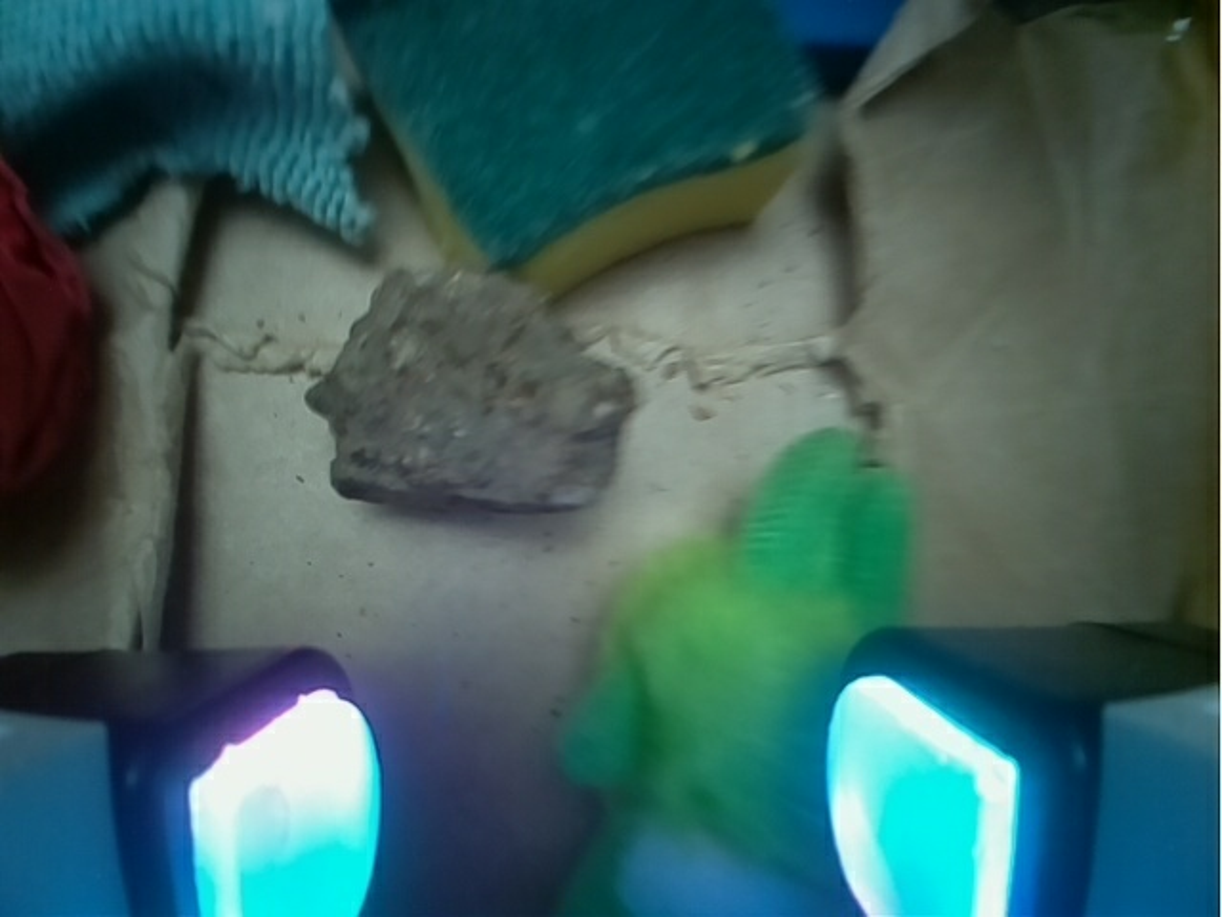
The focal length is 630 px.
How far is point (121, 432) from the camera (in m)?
0.09
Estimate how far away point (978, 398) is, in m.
0.11
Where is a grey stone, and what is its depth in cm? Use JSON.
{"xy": [461, 396], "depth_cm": 7.7}
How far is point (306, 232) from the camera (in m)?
0.10
